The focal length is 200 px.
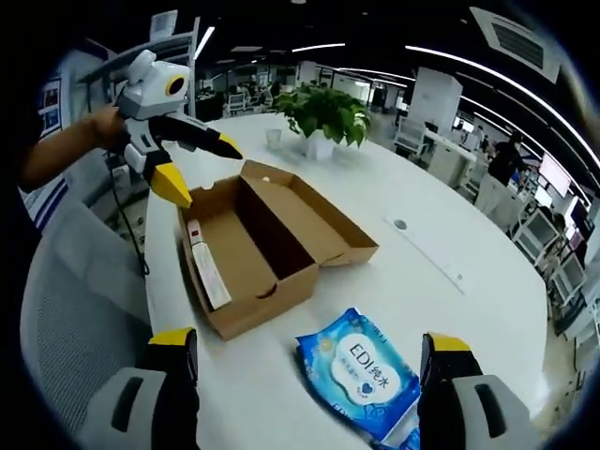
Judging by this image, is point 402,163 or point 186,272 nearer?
point 186,272

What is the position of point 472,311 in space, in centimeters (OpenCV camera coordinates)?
(36.0, 15.6, 30.6)

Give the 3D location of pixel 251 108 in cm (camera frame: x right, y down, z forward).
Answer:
(-140.5, -328.9, 397.0)

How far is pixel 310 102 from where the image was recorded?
0.548m

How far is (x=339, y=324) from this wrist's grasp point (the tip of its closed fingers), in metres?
0.138

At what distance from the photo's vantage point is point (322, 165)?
2.291 ft

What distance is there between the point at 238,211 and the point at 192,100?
2012mm

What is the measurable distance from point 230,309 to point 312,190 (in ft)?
1.114

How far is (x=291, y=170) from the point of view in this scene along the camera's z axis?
0.638m

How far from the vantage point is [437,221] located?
1.750ft

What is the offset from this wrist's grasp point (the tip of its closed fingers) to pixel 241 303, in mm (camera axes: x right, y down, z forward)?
(-86, 14, 77)

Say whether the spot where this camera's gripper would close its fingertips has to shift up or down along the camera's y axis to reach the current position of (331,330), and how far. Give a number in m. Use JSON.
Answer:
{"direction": "down", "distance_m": 0.062}

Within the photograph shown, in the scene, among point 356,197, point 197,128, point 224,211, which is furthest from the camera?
point 356,197

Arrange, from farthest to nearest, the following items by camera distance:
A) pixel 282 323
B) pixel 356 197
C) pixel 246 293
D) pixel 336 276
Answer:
pixel 356 197, pixel 336 276, pixel 246 293, pixel 282 323

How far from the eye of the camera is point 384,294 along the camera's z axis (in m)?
0.332

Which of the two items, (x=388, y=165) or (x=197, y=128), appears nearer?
(x=197, y=128)

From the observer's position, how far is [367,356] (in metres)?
0.220

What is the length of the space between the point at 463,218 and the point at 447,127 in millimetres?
5090

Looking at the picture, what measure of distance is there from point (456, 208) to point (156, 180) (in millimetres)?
876

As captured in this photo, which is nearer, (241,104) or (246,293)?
(246,293)

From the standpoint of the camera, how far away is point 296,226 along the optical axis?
0.331 metres

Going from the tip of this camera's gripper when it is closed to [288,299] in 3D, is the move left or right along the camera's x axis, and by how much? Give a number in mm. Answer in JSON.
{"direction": "left", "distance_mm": 39}

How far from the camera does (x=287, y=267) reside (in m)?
0.326

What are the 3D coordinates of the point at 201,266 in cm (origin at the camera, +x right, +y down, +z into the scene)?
(-15.5, 3.7, 25.7)

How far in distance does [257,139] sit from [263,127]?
30.7 centimetres

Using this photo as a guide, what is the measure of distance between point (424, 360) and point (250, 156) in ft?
2.643

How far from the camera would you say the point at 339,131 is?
0.612 metres
